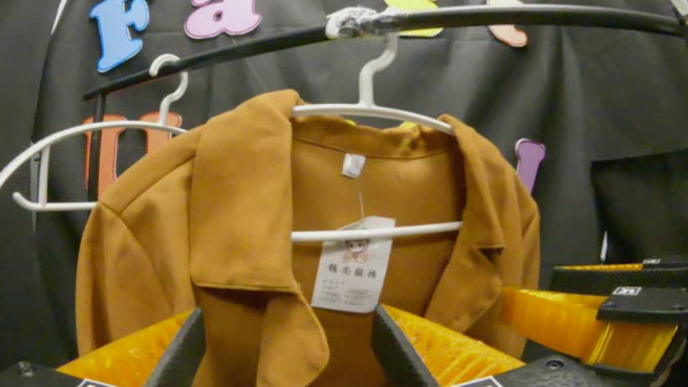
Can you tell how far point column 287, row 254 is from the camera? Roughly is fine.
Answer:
18 centimeters.
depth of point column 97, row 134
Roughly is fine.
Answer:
36 centimeters.
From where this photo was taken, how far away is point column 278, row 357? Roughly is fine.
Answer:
17 centimeters.
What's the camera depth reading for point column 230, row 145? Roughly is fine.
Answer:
18 centimeters.
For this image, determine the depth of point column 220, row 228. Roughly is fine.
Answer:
17 centimeters.
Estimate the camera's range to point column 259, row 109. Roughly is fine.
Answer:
19 centimeters.
